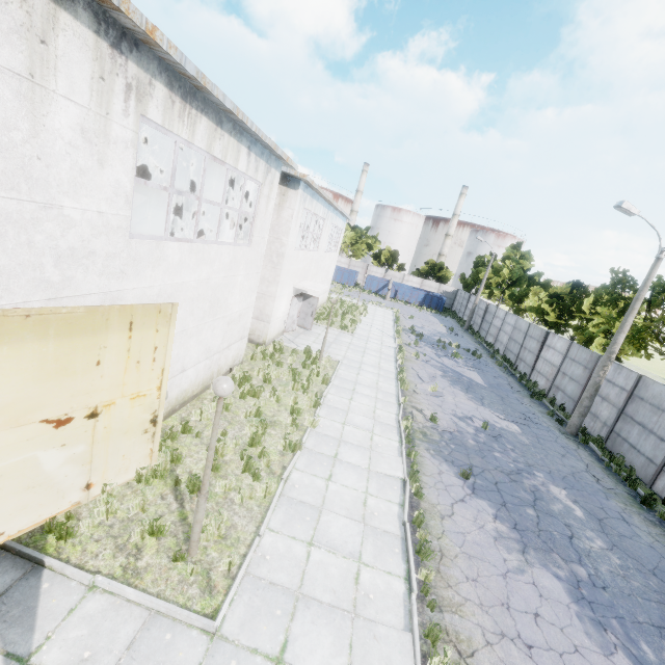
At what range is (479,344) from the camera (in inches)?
1246

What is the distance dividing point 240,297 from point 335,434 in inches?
227

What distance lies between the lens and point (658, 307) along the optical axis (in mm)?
17672

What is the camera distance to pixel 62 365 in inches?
198

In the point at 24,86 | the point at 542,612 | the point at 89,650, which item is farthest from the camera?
the point at 542,612

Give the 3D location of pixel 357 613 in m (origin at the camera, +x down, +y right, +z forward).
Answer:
(4.79, 0.43, 5.67)

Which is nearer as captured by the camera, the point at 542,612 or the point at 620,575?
the point at 542,612

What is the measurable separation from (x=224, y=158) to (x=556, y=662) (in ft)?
40.4

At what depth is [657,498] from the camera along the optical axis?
12.2 metres

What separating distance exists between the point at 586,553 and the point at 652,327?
48.3ft

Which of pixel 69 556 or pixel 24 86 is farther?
pixel 69 556

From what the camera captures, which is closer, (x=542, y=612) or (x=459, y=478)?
(x=542, y=612)

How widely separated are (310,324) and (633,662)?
1798cm

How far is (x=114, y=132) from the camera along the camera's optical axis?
521 cm

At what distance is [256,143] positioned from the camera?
31.9 ft

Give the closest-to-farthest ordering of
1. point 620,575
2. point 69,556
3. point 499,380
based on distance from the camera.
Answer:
point 69,556 < point 620,575 < point 499,380

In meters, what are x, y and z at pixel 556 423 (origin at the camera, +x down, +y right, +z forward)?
(4.63, 11.40, 16.92)

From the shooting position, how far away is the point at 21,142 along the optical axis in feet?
13.3

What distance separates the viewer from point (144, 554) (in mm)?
5699

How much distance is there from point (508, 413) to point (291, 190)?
1483 centimetres

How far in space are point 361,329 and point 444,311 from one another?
27.1m

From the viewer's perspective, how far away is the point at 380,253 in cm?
5694

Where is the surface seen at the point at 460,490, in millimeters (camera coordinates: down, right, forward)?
(4583, 3712, 9617)
